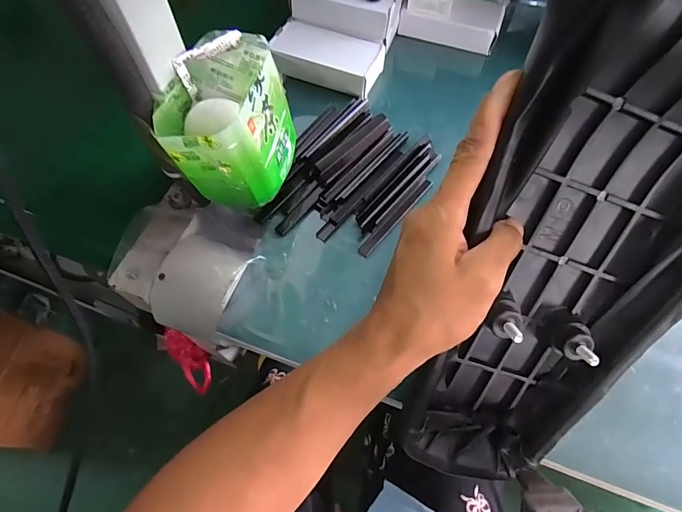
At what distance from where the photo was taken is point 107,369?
1.079 m

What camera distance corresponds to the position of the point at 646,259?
0.235 metres

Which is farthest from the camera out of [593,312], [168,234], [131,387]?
[131,387]

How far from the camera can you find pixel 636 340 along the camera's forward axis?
236 mm

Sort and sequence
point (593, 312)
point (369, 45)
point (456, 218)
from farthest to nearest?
1. point (369, 45)
2. point (593, 312)
3. point (456, 218)

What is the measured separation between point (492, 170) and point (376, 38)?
0.351m

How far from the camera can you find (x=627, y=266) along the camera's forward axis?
9.48 inches

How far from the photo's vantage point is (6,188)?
911 millimetres

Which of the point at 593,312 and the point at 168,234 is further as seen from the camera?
the point at 168,234

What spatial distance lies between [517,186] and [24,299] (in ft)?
5.129

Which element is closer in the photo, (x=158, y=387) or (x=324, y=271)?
(x=324, y=271)

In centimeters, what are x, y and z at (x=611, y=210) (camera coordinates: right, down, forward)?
(16.1, -2.7, 23.1)

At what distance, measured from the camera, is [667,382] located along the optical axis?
311 mm

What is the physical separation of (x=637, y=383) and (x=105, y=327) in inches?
43.61

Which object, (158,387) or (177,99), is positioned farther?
(158,387)

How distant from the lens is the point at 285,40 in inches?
18.26

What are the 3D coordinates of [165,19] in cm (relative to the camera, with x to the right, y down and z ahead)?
(-12.1, -16.3, 26.8)

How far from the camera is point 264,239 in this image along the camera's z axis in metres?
0.372

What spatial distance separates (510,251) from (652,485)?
23.5 cm

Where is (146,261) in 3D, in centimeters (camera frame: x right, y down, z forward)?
(-18.0, 0.5, 35.9)

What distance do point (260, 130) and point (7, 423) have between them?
3.110 ft

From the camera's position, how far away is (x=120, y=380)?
1.106 metres

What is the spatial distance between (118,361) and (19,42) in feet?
2.865
